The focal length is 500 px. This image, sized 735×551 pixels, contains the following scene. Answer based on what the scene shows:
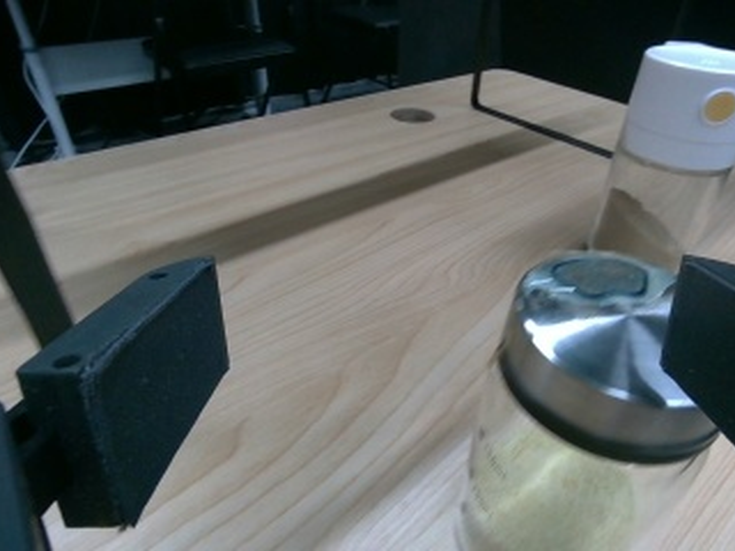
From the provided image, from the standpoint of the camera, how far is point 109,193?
0.46 meters

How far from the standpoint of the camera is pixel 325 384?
0.28 m

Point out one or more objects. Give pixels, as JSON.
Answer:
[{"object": "steel-lidded jar", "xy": [589, 402]}]

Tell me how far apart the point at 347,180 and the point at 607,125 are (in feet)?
1.22

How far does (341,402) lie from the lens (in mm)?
270

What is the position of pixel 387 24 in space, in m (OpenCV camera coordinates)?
(0.080, -0.997, 1.971)

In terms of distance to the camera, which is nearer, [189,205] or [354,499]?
[354,499]

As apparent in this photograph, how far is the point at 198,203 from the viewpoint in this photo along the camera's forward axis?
443 mm

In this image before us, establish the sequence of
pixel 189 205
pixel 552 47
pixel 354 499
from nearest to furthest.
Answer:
pixel 354 499
pixel 189 205
pixel 552 47

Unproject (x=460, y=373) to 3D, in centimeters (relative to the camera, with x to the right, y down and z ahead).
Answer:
(5.4, 5.7, 28.6)

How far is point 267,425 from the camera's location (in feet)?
0.85

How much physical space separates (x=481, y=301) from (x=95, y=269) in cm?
27.1

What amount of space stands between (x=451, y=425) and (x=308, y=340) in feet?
0.33

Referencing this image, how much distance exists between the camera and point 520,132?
610 mm

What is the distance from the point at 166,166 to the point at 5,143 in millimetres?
1970

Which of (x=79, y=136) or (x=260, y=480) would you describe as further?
(x=79, y=136)

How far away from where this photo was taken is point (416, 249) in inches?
15.41

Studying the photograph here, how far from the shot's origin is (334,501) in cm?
22.9
